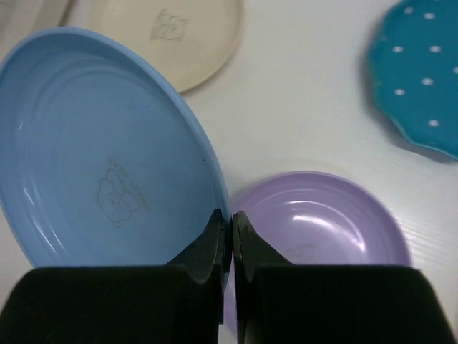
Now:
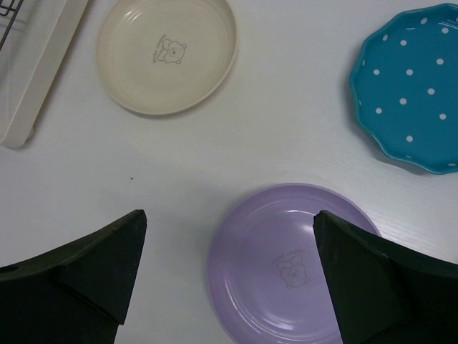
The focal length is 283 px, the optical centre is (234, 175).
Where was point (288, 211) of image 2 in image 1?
[297, 202]
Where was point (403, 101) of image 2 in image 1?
[427, 81]
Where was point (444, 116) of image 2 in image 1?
out of view
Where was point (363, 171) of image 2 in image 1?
[380, 159]
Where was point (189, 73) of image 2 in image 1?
[191, 51]
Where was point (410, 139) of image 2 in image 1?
[434, 123]
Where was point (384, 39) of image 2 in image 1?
[407, 11]
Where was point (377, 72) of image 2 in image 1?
[398, 48]
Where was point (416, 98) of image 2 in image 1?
[442, 78]
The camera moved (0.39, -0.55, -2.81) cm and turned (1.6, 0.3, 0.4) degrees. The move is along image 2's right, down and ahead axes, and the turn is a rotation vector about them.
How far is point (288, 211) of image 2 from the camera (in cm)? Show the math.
Same point in image 1: (297, 202)
Lens distortion: small
With the camera's turn undone = (297, 202) rotated by (-1.6, -0.3, -0.4) degrees = (296, 210)
Shift in x = 296 − 288 = 8 px, too small to triangulate
Depth by eye ≈ 33.0 cm
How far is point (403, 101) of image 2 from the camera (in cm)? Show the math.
Same point in image 1: (427, 81)
Lens distortion: small
With the camera's turn undone = (427, 81) rotated by (-1.6, -0.3, -0.4) degrees = (423, 89)
Shift in x = 423 − 403 = 20 px
Pixels from centre = 423 − 234 = 189 px
Depth = (focal length × move right − pixels from centre × move ahead) / shift = (283 × 0.39 − 189 × (-2.81)) / 20 = (110.37 − (-531.09)) / 20 = 641.46 / 20 = 32.1 cm
